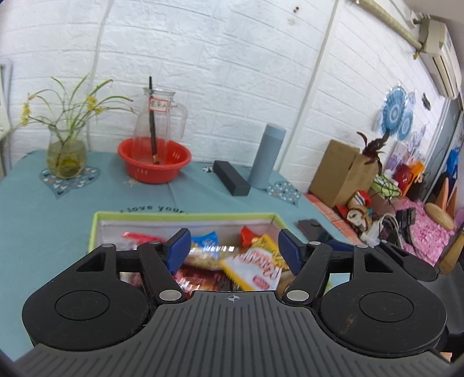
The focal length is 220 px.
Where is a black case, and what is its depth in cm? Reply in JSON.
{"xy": [232, 178], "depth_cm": 56.2}
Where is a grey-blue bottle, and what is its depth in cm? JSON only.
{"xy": [267, 157], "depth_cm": 58.3}
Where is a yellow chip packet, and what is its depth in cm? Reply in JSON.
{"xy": [252, 270], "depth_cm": 20.6}
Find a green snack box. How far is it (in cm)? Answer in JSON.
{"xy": [96, 223], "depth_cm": 21.5}
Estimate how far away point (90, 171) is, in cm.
43.4
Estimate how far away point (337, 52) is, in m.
0.62
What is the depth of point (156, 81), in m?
0.49
